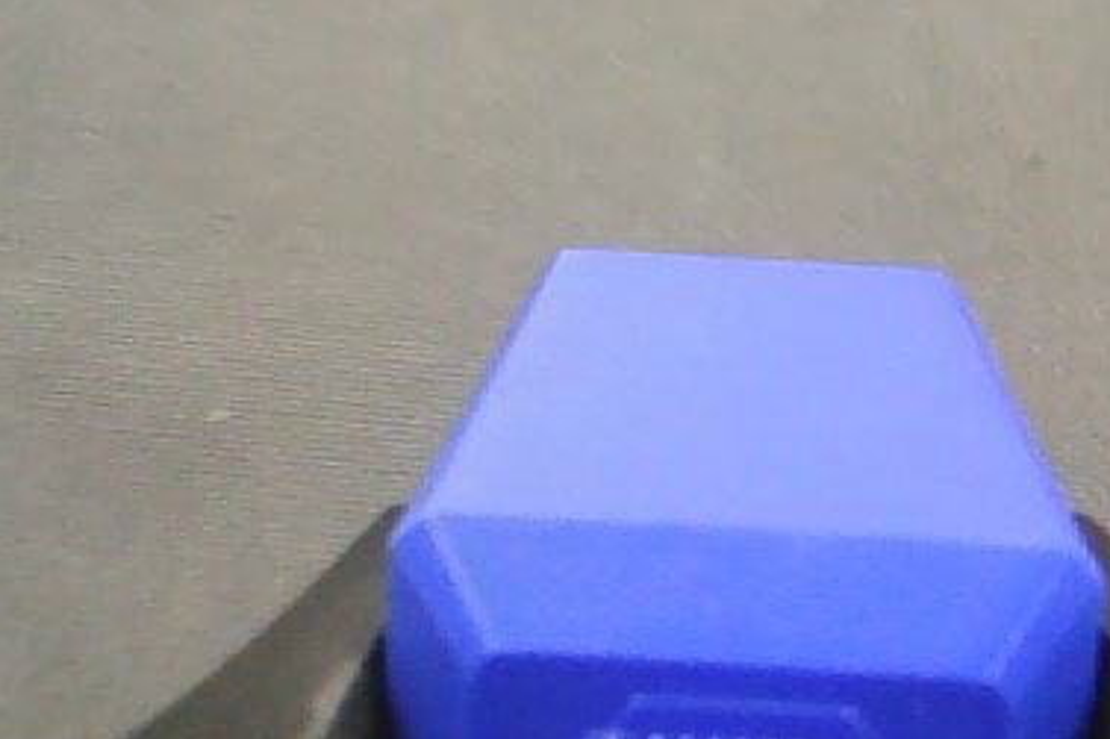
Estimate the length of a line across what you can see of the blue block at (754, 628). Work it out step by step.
True size ≈ 4.5 cm
Edge pixels: (390, 628), (1099, 628)
Size in pixels = 1099 - 390 = 709 px
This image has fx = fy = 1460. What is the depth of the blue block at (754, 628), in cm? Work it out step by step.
Depth = focal length * true size / size in pixels = 1460 * 4.5 / 709 = 9.3 cm
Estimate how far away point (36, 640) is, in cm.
37.2
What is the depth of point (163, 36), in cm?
48.9
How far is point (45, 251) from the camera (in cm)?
43.9
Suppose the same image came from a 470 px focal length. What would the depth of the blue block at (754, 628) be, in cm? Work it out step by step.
Depth = focal length * true size / size in pixels = 470 * 4.5 / 709 = 3.0 cm
